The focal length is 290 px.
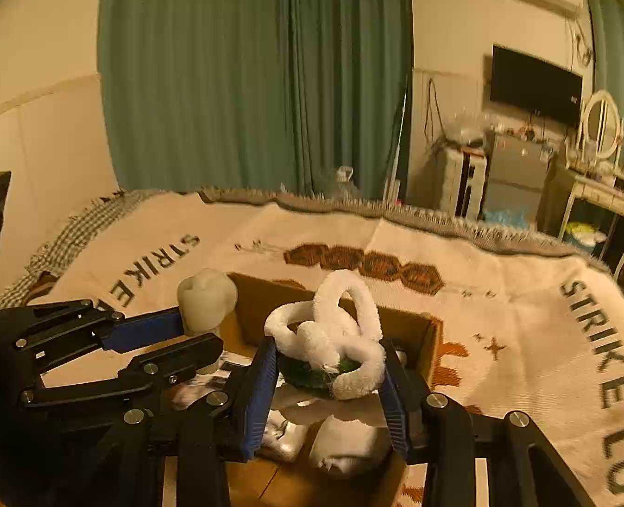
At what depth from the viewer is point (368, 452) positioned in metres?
0.16

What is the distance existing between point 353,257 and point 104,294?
413 millimetres

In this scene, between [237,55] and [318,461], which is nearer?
[318,461]

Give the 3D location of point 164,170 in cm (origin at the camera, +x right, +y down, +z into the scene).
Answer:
(-64.8, -37.0, 110.3)

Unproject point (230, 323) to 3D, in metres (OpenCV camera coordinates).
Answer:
(-0.093, 0.078, 0.308)

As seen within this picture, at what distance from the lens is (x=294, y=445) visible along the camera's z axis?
19.7 cm

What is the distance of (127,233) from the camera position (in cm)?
47.6

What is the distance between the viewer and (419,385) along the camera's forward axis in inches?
3.06

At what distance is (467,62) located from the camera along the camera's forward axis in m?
1.38

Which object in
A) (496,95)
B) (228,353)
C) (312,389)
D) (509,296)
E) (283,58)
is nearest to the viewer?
(312,389)

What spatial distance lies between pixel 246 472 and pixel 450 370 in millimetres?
243

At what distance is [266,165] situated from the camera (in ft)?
6.09

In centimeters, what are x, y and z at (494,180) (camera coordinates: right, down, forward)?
(106.3, -44.6, 139.7)

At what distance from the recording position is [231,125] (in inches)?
56.94

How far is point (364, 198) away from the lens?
2.19m

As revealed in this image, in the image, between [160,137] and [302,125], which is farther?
[302,125]

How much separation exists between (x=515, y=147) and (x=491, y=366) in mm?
1580

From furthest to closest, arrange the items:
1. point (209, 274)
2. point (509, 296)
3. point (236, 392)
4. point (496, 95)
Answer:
point (496, 95) → point (509, 296) → point (209, 274) → point (236, 392)

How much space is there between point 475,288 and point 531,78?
1870 mm

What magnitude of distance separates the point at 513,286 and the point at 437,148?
67.29 inches

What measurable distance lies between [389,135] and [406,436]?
2136mm

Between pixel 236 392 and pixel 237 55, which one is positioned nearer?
pixel 236 392

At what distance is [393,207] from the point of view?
58.5cm
